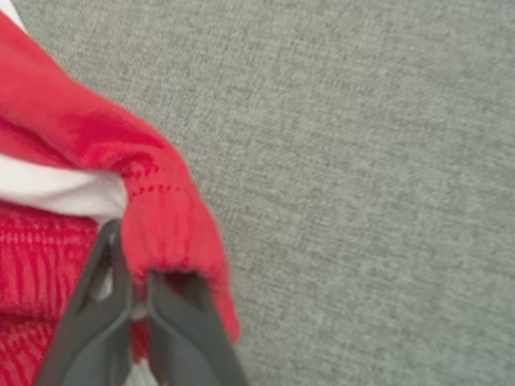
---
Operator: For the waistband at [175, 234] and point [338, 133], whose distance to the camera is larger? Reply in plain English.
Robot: My answer is point [338, 133].
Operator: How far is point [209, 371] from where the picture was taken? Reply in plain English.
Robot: Depth: 6.7 cm.
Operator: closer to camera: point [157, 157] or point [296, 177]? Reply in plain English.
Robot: Point [157, 157] is closer.
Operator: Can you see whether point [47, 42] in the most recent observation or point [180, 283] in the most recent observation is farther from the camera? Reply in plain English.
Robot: The farther one is point [47, 42] in the most recent observation.
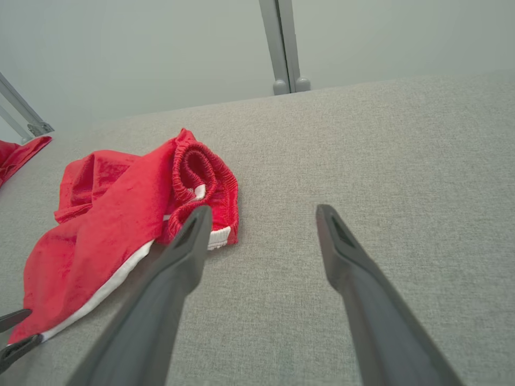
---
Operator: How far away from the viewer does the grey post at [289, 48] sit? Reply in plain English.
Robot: Roughly 70.1 cm.
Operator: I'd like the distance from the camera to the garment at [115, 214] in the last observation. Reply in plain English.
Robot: Its depth is about 23.8 cm.
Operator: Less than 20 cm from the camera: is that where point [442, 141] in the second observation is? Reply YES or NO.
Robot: NO
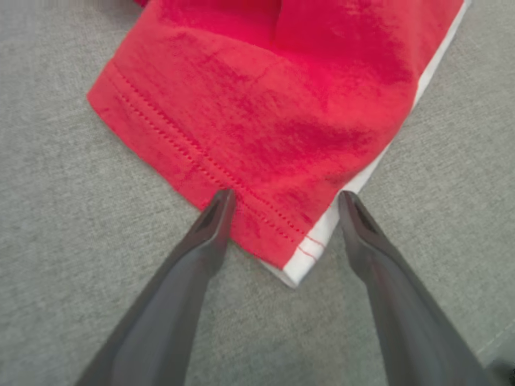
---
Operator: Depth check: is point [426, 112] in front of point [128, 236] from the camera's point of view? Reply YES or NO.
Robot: NO
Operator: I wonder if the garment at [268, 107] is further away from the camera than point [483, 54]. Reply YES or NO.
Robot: NO
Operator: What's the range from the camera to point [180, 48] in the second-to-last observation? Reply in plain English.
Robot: Its depth is about 75.1 cm.
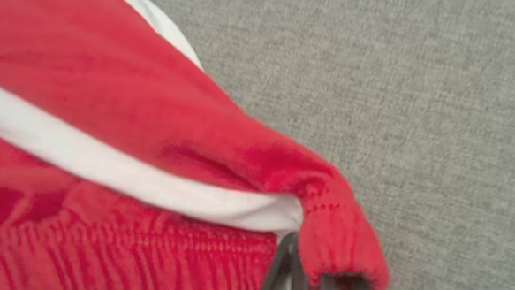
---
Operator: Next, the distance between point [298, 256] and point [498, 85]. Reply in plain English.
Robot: That's roughly 7.8 cm.
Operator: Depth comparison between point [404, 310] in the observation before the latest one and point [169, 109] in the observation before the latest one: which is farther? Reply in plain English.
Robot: Point [169, 109] in the observation before the latest one is farther.
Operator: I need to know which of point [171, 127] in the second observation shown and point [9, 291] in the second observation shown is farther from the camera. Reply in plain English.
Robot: Point [171, 127] in the second observation shown sits farther back.
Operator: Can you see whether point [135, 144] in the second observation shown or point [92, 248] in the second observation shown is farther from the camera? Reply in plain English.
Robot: Point [135, 144] in the second observation shown is more distant.
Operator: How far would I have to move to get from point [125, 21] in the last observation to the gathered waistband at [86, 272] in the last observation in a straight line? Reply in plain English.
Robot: That's roughly 8.3 cm.
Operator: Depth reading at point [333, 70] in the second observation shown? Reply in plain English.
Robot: I'd estimate 72.0 cm.
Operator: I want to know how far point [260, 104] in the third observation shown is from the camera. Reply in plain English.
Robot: Looks like 9.7 cm.
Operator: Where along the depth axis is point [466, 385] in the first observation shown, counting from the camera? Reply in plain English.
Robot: 11.2 cm or so.
